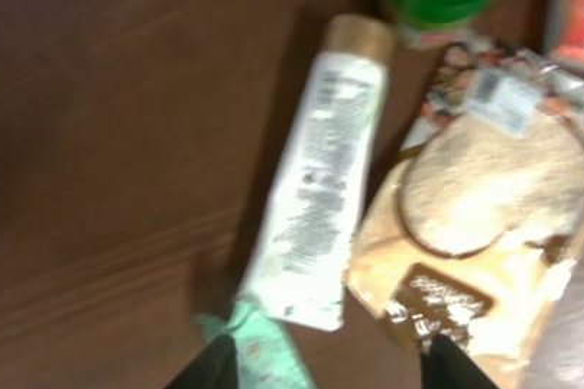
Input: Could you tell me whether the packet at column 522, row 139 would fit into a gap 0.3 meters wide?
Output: Yes
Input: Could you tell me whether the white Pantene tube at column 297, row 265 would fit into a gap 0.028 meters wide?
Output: No
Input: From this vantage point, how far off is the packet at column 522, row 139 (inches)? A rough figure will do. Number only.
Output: 13
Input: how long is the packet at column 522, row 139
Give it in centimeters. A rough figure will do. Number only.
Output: 23
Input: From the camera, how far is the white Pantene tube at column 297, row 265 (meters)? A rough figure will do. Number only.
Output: 0.32
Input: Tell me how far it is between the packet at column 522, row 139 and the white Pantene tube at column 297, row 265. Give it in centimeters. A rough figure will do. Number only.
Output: 18
